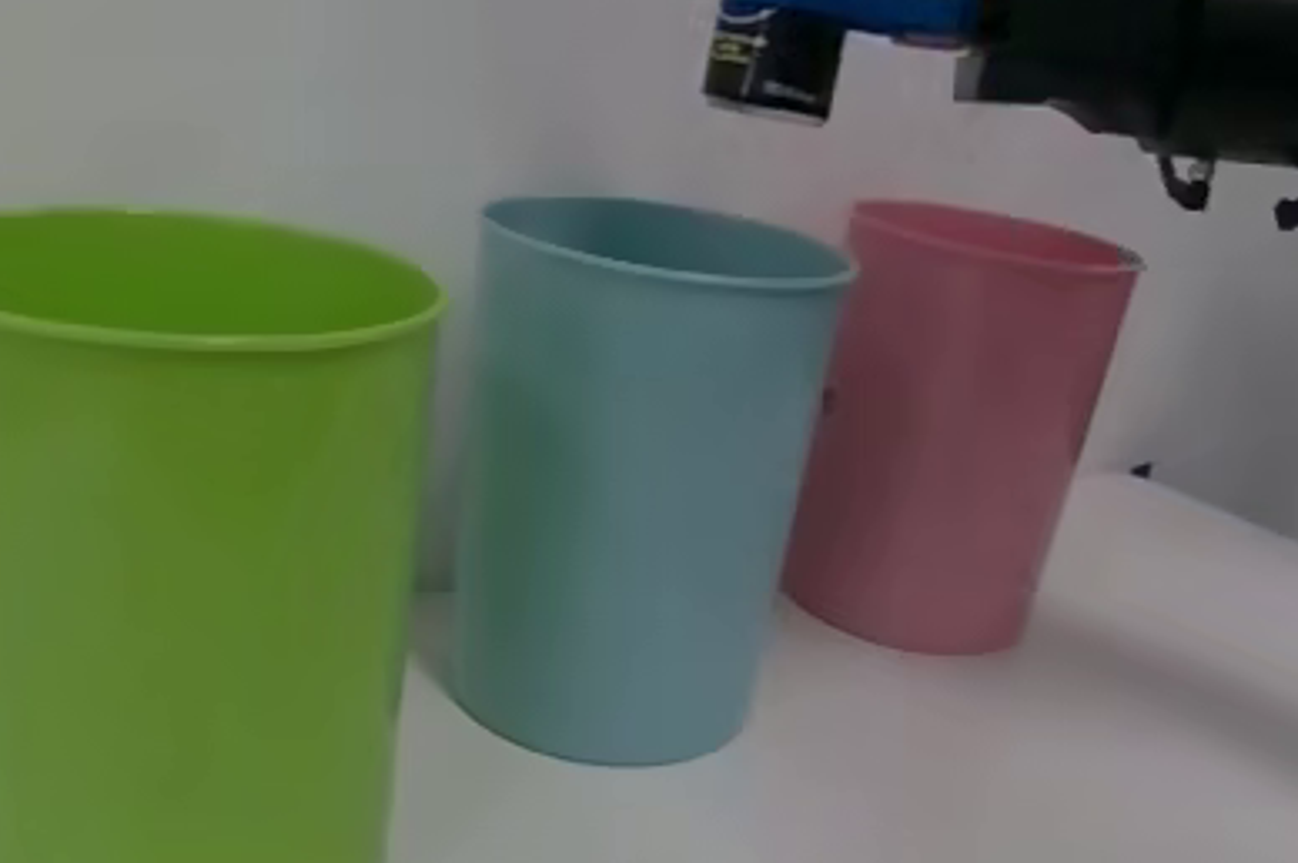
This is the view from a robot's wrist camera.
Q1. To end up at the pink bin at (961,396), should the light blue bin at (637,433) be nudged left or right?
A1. right

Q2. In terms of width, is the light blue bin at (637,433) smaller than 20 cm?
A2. yes

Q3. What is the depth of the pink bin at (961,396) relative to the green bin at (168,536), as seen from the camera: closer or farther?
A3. farther

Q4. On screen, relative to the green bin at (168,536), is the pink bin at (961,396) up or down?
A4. up

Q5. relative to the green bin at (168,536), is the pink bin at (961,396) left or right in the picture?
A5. right

